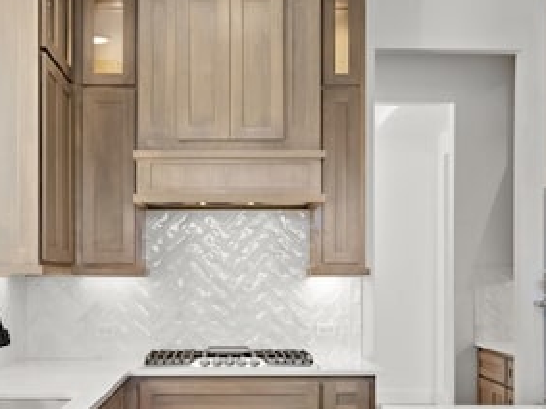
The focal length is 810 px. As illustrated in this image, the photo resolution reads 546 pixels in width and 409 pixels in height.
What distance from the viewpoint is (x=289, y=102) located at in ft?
13.3

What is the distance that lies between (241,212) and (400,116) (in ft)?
12.3

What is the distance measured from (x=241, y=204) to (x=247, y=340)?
0.77m

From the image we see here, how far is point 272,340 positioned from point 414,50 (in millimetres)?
1769

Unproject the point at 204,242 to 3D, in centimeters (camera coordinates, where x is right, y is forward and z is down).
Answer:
(-37, 441, 21)

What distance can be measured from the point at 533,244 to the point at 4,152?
114 inches

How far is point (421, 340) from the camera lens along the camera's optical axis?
8.15 metres

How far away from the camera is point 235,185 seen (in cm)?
395

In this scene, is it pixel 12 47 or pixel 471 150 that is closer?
pixel 12 47

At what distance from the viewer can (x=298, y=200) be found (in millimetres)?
4015

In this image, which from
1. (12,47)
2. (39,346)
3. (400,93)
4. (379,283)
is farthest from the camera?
(379,283)

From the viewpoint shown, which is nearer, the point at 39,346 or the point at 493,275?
the point at 39,346

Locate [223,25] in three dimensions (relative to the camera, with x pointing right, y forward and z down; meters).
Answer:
(-0.24, 4.04, -0.87)

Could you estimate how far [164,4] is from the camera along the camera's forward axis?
13.3ft

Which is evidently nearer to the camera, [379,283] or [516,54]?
[516,54]

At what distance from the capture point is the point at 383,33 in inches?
180

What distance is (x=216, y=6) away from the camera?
4054mm

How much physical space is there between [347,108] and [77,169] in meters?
1.41

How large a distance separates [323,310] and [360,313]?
7.8 inches

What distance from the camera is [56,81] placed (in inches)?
148

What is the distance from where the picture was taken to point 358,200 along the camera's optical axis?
13.8 feet

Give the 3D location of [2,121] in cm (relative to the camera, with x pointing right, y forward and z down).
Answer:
(-114, 341, -35)

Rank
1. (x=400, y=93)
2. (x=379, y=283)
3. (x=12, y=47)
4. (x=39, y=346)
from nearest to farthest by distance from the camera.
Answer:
(x=12, y=47)
(x=39, y=346)
(x=400, y=93)
(x=379, y=283)
